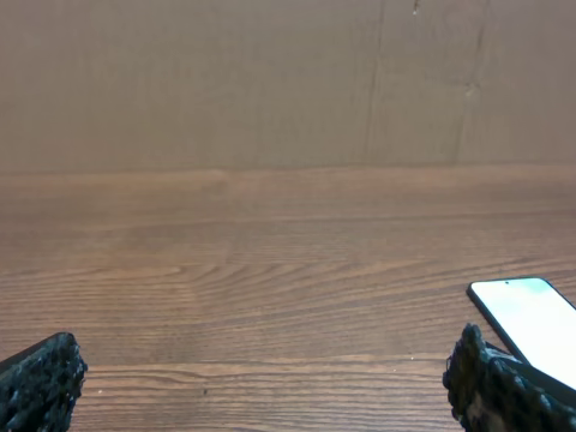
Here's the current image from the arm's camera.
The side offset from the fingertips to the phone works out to 22 cm to the right.
